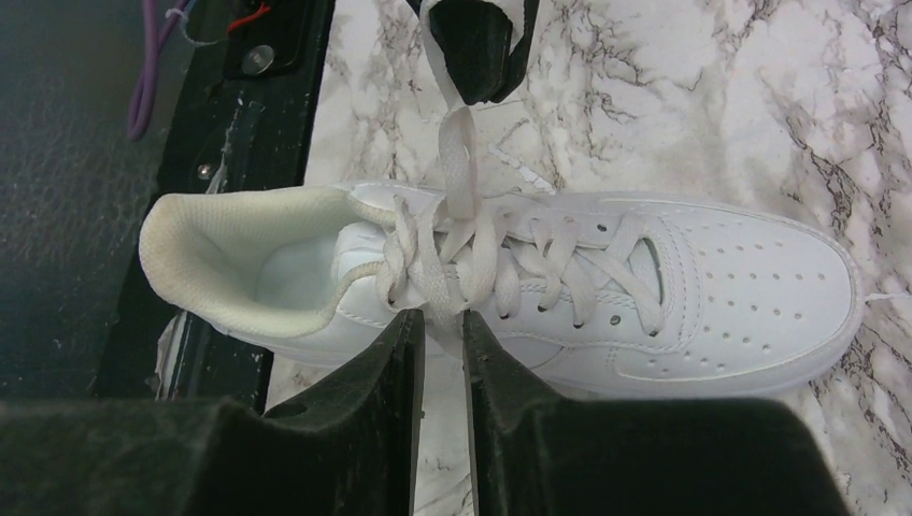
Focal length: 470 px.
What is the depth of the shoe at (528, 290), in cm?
17.3
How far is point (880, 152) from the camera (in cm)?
22.9
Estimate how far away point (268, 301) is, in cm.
24.2
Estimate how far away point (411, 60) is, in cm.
33.6
